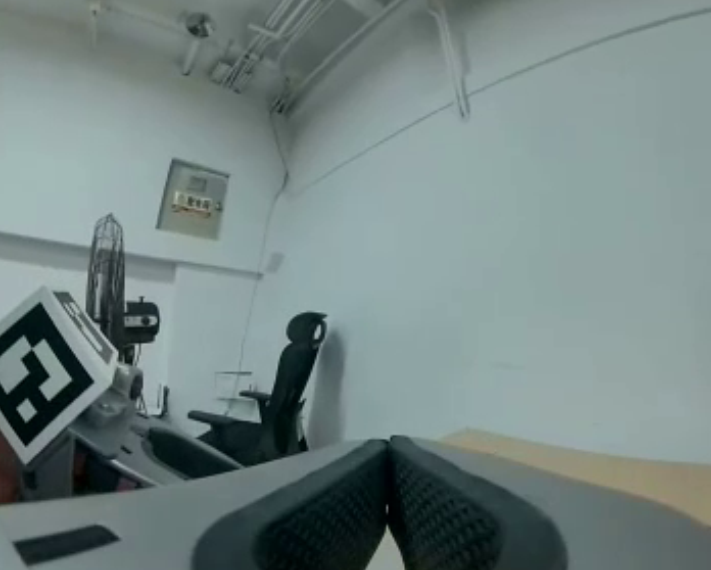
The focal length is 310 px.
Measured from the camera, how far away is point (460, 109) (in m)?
1.196

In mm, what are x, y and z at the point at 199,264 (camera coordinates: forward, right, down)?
(2138, -1121, -144)

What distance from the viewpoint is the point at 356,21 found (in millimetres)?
1804

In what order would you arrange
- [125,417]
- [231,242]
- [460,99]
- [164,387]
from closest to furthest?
[125,417]
[460,99]
[164,387]
[231,242]

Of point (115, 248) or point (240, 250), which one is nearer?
point (115, 248)

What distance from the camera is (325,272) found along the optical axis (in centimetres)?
186.8

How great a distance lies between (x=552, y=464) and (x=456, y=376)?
1.629ft

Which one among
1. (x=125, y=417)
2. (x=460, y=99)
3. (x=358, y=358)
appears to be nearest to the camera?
(x=125, y=417)

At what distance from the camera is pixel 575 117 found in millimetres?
810

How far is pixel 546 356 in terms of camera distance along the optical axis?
827 mm

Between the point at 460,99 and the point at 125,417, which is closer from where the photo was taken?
the point at 125,417

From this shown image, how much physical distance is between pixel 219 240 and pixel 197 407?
47.88 inches

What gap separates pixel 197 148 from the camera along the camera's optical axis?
215.4cm

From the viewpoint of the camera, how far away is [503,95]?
1.041 meters

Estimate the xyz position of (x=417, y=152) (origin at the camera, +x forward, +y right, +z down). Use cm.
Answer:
(139.0, 28.7, -63.8)

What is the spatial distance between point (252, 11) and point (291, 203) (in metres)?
1.439

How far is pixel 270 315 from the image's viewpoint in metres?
2.391

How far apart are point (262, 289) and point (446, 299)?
1639 mm

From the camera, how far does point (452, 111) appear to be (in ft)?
4.082

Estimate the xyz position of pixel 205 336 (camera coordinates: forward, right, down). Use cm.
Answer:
(214.4, -108.4, 36.3)

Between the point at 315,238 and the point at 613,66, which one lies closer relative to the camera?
the point at 613,66

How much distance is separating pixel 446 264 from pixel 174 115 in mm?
2279

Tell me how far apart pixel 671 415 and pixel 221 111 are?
311.2 cm
